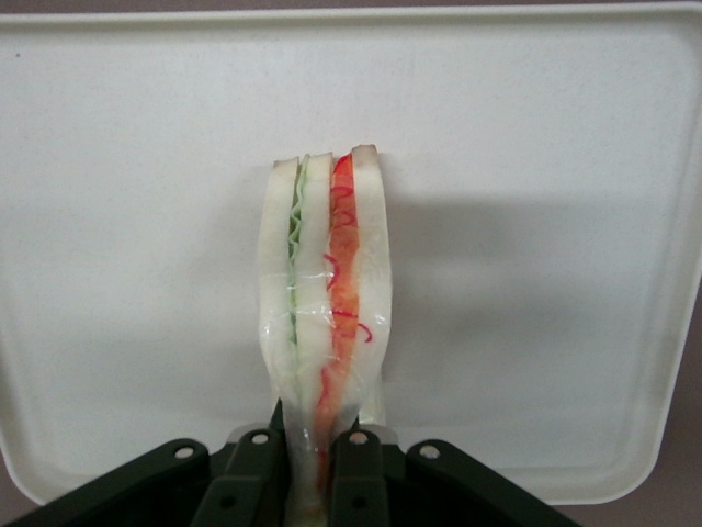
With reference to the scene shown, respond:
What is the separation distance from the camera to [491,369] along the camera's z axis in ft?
0.79

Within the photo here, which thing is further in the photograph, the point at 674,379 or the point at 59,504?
the point at 674,379

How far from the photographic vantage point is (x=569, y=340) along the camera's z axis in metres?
0.23

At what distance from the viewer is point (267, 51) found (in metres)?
0.19

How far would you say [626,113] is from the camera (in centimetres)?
19.8

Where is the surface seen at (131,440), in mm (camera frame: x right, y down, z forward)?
(-134, 103, 254)

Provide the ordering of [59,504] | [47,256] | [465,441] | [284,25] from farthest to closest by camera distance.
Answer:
[465,441]
[47,256]
[284,25]
[59,504]

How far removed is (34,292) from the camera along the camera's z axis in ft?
0.74

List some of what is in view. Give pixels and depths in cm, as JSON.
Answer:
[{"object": "sandwich", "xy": [324, 331], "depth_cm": 13.5}]

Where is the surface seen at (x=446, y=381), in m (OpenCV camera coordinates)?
(0.053, 0.064, 0.242)

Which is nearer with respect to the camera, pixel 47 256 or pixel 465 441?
pixel 47 256

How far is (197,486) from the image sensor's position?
0.10 meters

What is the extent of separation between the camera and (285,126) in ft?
0.66

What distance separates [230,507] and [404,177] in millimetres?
161

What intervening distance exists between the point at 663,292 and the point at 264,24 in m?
0.24

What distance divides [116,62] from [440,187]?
16.0cm

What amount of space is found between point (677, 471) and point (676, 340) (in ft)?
0.30

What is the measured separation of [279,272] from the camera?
0.479 feet
